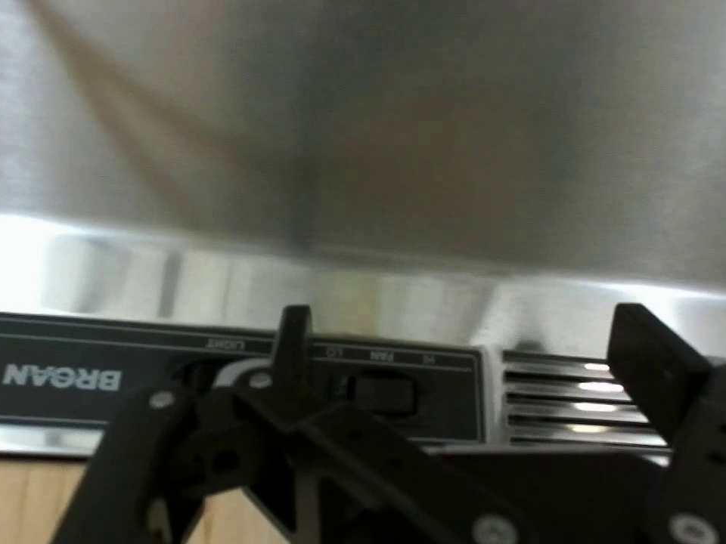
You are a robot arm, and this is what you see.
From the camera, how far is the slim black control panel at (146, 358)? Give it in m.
0.153

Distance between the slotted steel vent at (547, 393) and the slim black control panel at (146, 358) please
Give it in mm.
119

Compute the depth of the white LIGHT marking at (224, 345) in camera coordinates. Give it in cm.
15.9

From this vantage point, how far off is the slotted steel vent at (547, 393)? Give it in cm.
17.1

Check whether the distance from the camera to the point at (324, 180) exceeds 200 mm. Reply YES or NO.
NO

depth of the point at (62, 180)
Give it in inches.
5.9

